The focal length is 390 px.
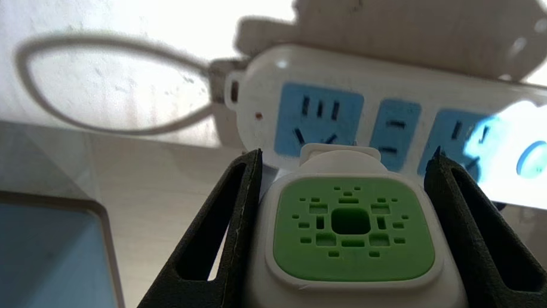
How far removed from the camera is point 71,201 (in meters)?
1.260

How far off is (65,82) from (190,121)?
2.40 inches

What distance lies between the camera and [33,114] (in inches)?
8.35

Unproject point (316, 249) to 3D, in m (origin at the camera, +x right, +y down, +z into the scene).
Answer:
(0.009, 0.019, 0.078)

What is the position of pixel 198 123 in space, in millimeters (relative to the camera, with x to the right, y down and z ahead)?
(-38, -15, 205)

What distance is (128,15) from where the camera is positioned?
0.182 m

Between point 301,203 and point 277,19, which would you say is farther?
point 277,19

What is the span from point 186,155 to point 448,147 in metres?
1.013

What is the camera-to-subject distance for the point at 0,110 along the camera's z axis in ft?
0.696

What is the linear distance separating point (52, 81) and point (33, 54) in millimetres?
14

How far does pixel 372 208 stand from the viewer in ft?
0.288

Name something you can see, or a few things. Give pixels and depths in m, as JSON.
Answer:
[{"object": "long white power strip", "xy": [406, 120], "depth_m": 0.164}]

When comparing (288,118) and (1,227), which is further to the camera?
(1,227)

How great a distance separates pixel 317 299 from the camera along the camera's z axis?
2.76 inches

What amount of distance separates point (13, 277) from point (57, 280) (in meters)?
0.097

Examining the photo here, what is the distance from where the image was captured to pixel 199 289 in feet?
0.240

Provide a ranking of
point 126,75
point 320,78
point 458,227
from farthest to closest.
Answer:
1. point 126,75
2. point 320,78
3. point 458,227

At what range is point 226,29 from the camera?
0.180 m
